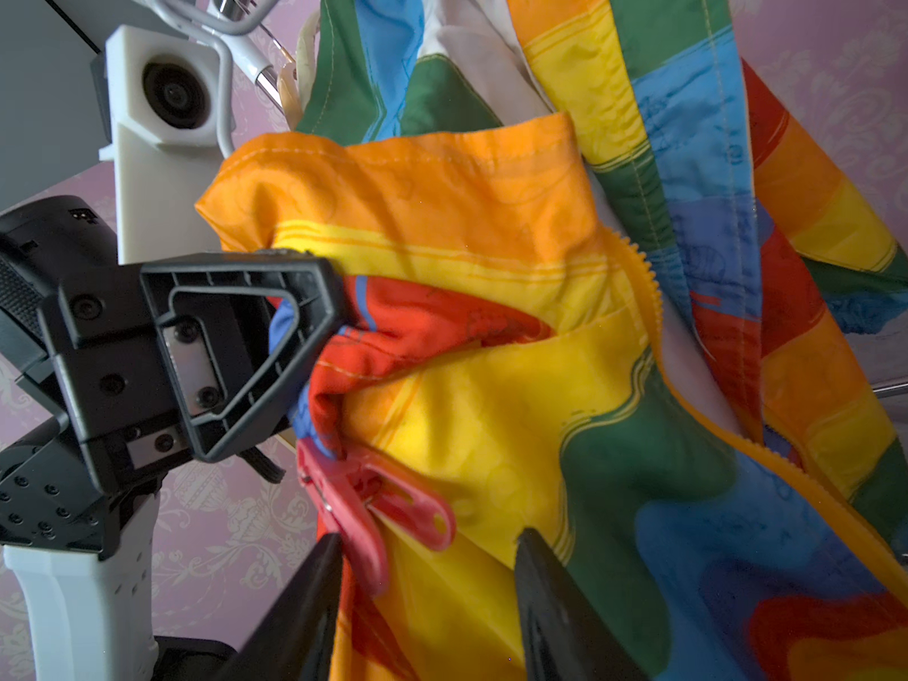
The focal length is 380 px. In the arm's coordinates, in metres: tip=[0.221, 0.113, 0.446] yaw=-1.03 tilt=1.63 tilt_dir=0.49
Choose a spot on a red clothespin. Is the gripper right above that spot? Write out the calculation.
Red clothespin: pixel (379, 500)
Spot straight below the gripper: (426, 551)
Offset right in the picture ≈ -0.004 m
Offset up in the picture ≈ 0.007 m
Picture right, in the arm's axes = (cos(yaw), sin(yaw)) = (cos(-1.03), sin(-1.03)) = (0.515, -0.857)
Picture up, in the arm's axes = (-sin(yaw), cos(yaw)) = (0.857, 0.515)
Move = offset right * picture right + offset up * picture up = -0.004 * (0.515, -0.857) + 0.007 * (0.857, 0.515) = (0.004, 0.007) m
New position = tip + move = (0.221, 0.113) + (0.004, 0.007) = (0.225, 0.120) m
Distance to move = sqrt(0.004^2 + 0.007^2) = 0.008 m
Lined up (within 0.02 m)? 0.008 < 0.02, so yes
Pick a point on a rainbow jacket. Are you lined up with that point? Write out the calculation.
Rainbow jacket: pixel (467, 364)
Spot straight below the gripper: (426, 551)
Offset right in the picture ≈ 0.033 m
Offset up in the picture ≈ 0.021 m
Picture right, in the arm's axes = (cos(yaw), sin(yaw)) = (cos(-1.03), sin(-1.03)) = (0.515, -0.857)
Picture up, in the arm's axes = (-sin(yaw), cos(yaw)) = (0.857, 0.515)
Move = offset right * picture right + offset up * picture up = 0.033 * (0.515, -0.857) + 0.021 * (0.857, 0.515) = (0.035, -0.017) m
New position = tip + move = (0.221, 0.113) + (0.035, -0.017) = (0.256, 0.096) m
Distance to move = sqrt(0.035^2 + (-0.017)^2) = 0.039 m
Lined up (within 0.02 m)? 0.039 >= 0.02, so no
